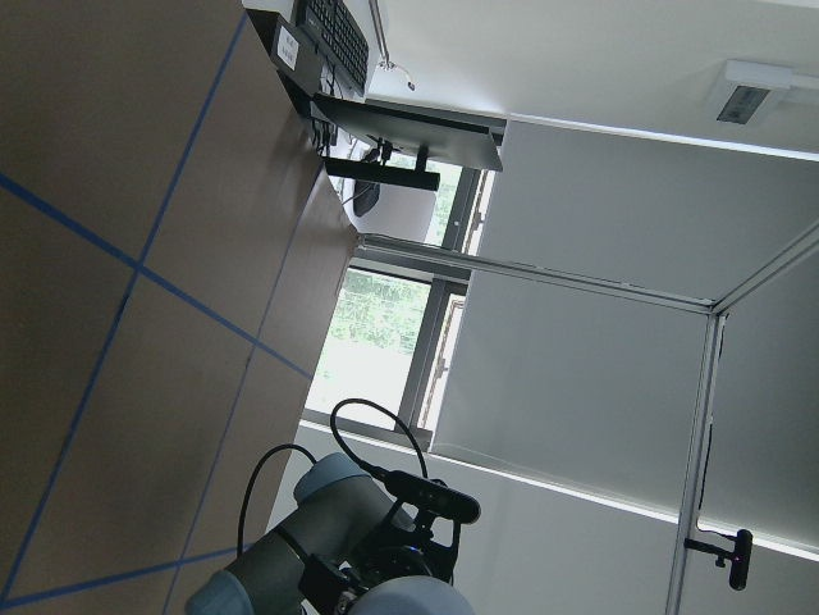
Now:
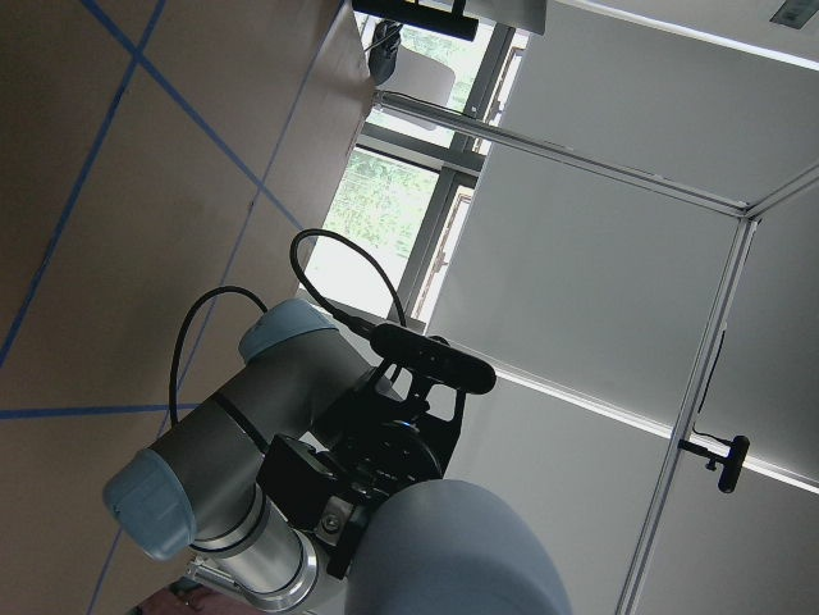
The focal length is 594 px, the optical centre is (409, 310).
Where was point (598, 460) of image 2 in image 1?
[621, 558]
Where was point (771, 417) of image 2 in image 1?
[789, 494]
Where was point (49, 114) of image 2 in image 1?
[64, 334]
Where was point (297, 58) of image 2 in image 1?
[280, 228]
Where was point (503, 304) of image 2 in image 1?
[505, 406]
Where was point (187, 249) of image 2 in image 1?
[190, 413]
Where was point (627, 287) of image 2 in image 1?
[624, 378]
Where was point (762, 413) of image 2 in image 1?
[779, 491]
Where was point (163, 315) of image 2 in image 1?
[170, 478]
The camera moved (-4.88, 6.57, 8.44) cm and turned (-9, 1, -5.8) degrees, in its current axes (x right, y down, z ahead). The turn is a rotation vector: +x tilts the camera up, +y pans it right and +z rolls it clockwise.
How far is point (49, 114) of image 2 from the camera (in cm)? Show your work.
In image 1: (64, 334)
Lens distortion: small
With the camera's turn undone = (64, 334) rotated by (9, -1, 5.8) degrees = (50, 204)
Shift in y = 204 − 114 = 90 px
Pixels from centre = 204 − 310 = -106 px
Depth = (focal length × move down − pixels from centre × move ahead) ÷ shift = (594 × 6.57 − (-106) × 8.44) ÷ 90 = (3902.58 − (-894.64)) ÷ 90 = 4797.22 ÷ 90 = 53.3 cm
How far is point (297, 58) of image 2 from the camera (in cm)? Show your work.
In image 1: (280, 228)
Lens distortion: small
With the camera's turn undone = (280, 228) rotated by (9, -1, 5.8) degrees = (278, 116)
Shift in y = 116 − 58 = 58 px
Pixels from centre = 116 − 310 = -194 px
Depth = (focal length × move down − pixels from centre × move ahead) ÷ shift = (594 × 6.57 − (-194) × 8.44) ÷ 58 = (3902.58 − (-1637.36)) ÷ 58 = 5539.94 ÷ 58 = 95.5 cm
